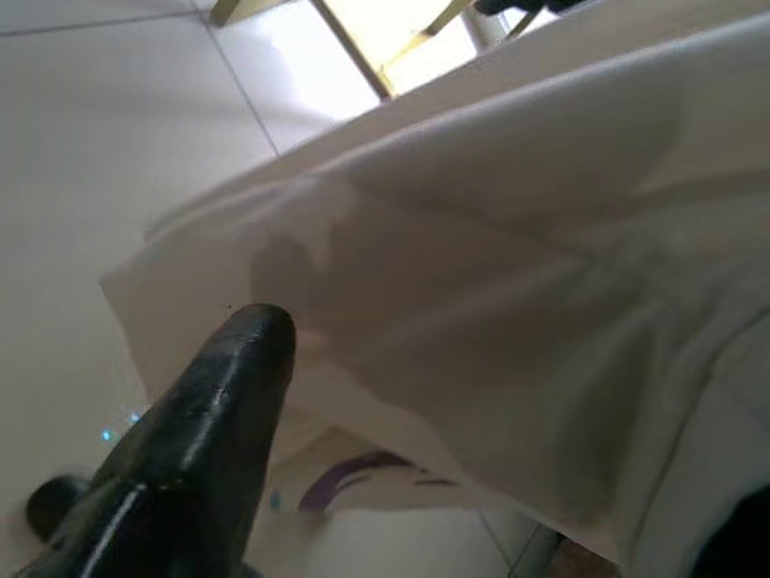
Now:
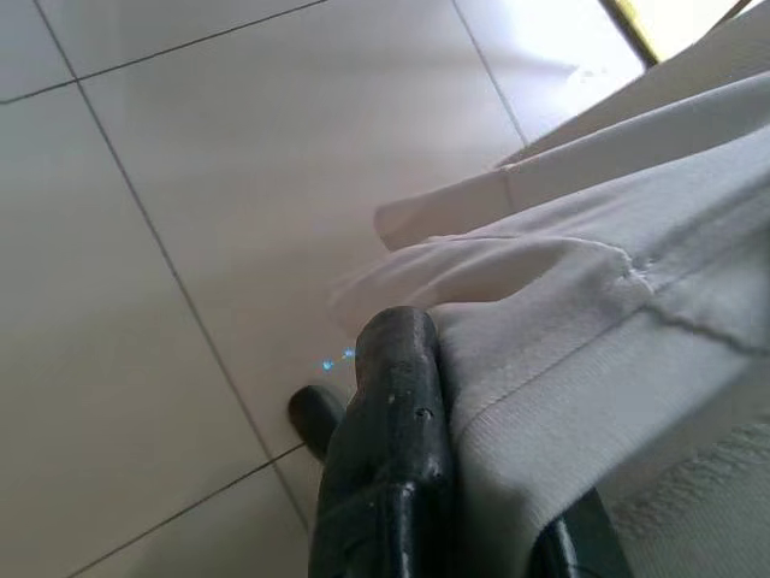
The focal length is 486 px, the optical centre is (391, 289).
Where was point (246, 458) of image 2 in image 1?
out of view
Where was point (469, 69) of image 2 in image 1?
[241, 119]
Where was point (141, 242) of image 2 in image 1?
out of view
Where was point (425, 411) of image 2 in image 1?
on the gripper
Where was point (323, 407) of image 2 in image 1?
[79, 499]
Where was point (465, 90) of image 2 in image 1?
[236, 140]
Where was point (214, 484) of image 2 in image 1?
out of view
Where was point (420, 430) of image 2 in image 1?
on the gripper
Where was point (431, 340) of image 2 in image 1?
on the gripper
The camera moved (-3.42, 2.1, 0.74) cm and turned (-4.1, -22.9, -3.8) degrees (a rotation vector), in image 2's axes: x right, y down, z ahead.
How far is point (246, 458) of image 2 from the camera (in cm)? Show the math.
Match in image 1: out of view, so can't triangulate
Estimated depth: about 64.8 cm
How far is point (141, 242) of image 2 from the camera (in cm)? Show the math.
Match in image 1: out of view, so can't triangulate
Estimated depth: about 63.4 cm
